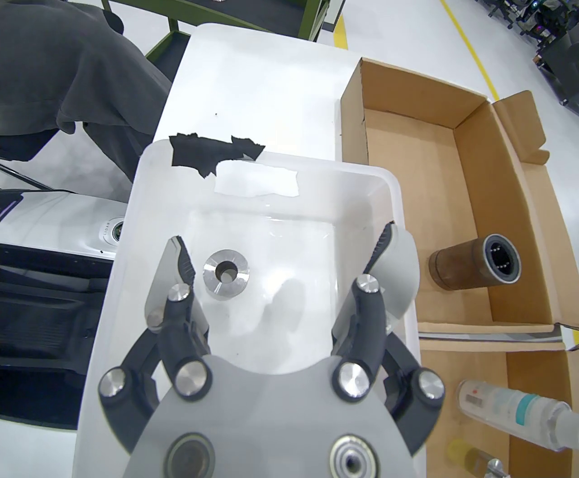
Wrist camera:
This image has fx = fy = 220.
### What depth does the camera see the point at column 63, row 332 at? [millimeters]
437

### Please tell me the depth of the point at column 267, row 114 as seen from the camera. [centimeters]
30.5

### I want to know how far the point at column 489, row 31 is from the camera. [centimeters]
214.1

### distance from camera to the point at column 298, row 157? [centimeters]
16.8

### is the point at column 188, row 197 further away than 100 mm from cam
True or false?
true

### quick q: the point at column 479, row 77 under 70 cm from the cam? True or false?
false

